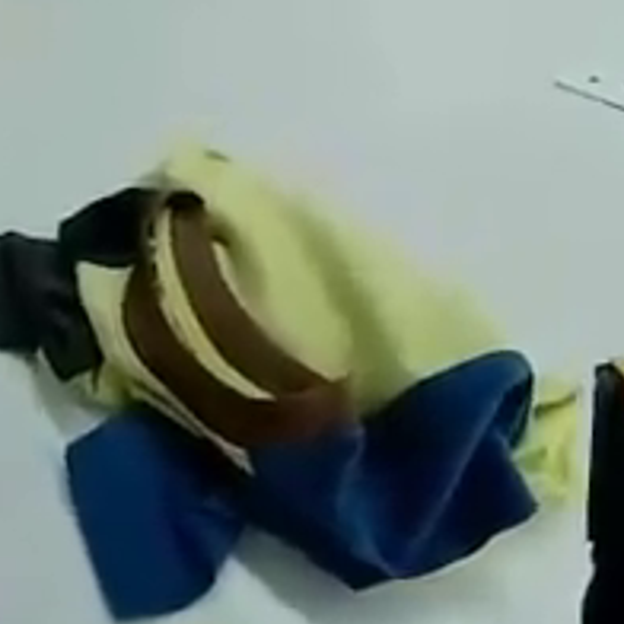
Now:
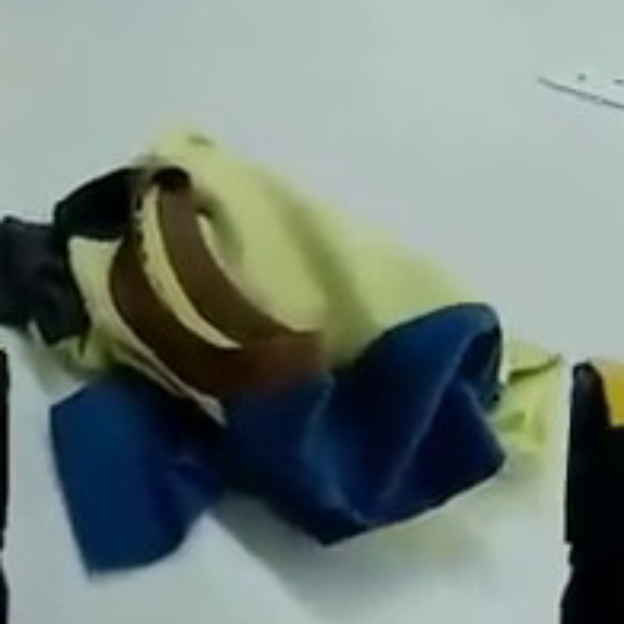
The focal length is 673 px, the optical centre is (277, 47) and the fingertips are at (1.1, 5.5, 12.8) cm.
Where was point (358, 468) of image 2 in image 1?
[390, 521]
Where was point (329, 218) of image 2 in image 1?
[353, 246]
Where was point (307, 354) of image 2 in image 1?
[337, 402]
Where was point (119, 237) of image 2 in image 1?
[130, 265]
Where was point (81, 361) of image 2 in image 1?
[95, 396]
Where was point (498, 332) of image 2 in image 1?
[531, 379]
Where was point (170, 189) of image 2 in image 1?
[183, 214]
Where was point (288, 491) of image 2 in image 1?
[316, 538]
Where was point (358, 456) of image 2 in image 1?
[390, 509]
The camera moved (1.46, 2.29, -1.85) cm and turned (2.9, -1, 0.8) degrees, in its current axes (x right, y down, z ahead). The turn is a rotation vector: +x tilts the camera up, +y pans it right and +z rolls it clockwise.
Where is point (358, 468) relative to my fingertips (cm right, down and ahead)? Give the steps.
Match in image 1: (390, 521)
Lens distortion: too large to triangulate
Estimated depth ≈ 18.3 cm
Right of the camera ≈ 2.6 cm
Down from the camera ≈ 13.4 cm
From the fingertips = (right, down, depth) - fingertips = (2.6, 13.4, 18.3) - (1.1, 5.5, 12.8) = (1.5, 7.9, 5.5) cm
Would the fingertips close on that exact spot? no
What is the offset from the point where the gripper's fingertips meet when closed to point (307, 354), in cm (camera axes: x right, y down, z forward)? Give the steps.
Match in image 1: (337, 402)
Lens distortion: too large to triangulate
Estimated depth ≈ 21.0 cm
Right of the camera ≈ 1.0 cm
Down from the camera ≈ 10.4 cm
From the fingertips = (right, down, depth) - fingertips = (1.0, 10.4, 21.0) - (1.1, 5.5, 12.8) = (-0.1, 4.9, 8.2) cm
Would the fingertips close on that exact spot? no
